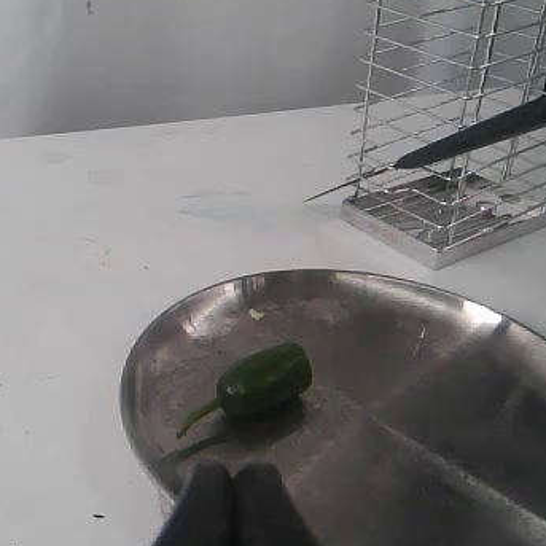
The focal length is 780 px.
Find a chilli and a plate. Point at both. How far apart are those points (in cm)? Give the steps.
Chilli: pixel (261, 381), depth ≈ 39.2 cm
Plate: pixel (465, 475), depth ≈ 37.1 cm
Offset across the image ≈ 10.4 cm
Depth offset = 39.2 - 37.1 = 2.1 cm
Distance = √(offset across the image² + depth offset²) = √(10.4² + 2.1²) = 10.6 cm
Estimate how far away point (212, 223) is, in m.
0.605
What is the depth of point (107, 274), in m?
0.523
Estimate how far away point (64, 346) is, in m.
0.445
